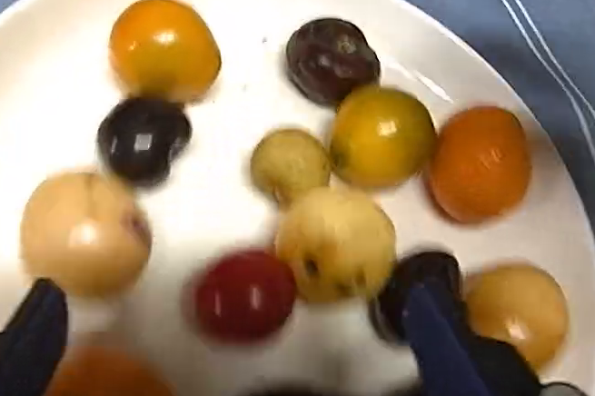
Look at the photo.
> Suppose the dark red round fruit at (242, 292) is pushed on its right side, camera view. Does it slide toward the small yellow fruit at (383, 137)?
No.
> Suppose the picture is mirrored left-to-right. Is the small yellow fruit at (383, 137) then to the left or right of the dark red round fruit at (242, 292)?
Left.
